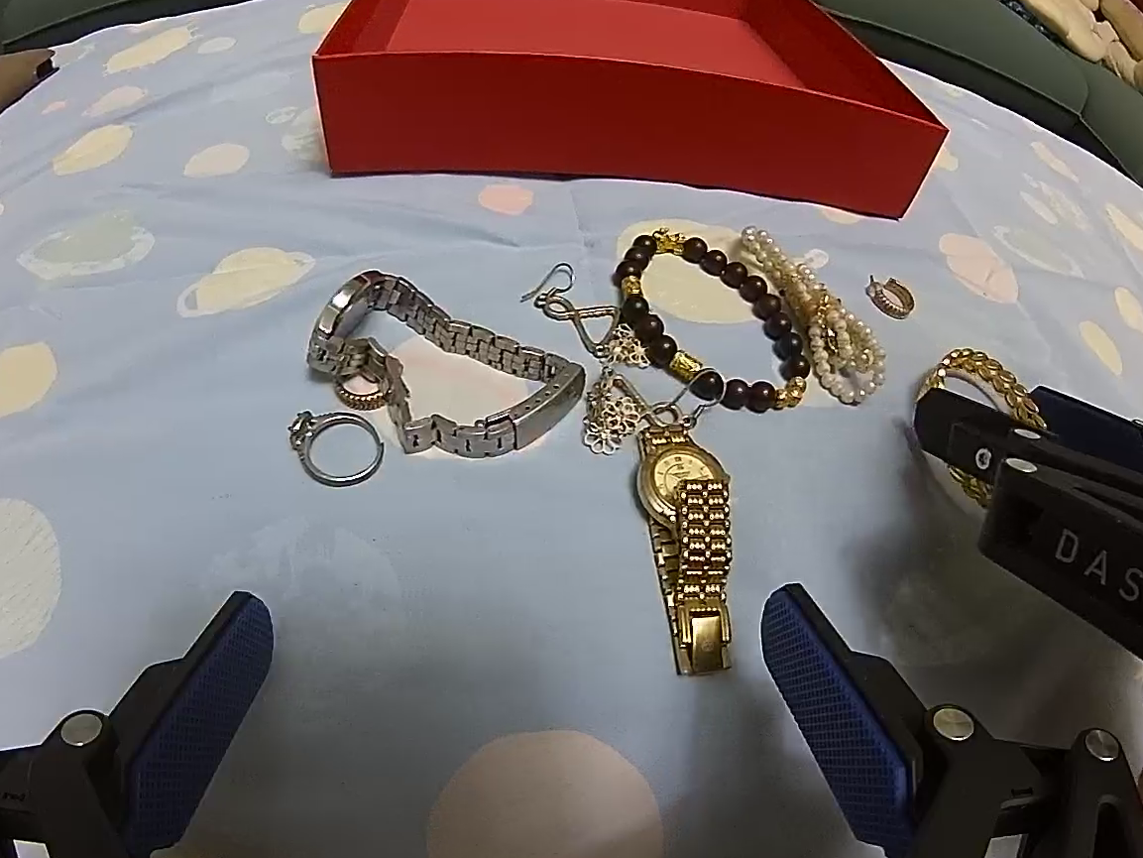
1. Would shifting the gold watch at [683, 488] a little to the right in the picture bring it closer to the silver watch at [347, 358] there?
No
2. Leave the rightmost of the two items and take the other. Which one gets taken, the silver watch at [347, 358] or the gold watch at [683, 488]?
The silver watch
